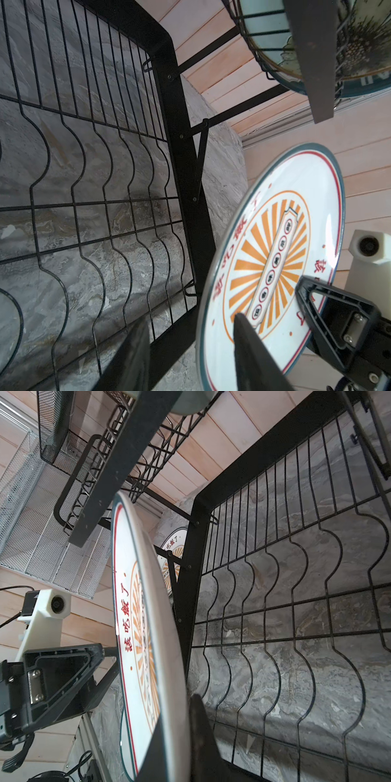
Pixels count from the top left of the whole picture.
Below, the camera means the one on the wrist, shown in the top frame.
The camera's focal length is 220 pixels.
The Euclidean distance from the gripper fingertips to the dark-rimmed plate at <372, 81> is 25.2 centimetres.
